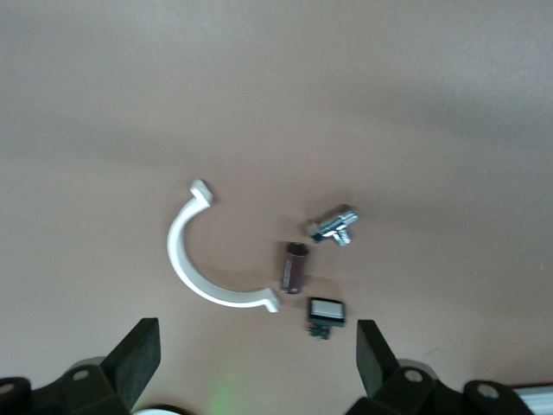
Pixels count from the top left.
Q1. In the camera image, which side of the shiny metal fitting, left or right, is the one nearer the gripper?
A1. Left

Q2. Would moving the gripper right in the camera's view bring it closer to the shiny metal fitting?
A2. Yes

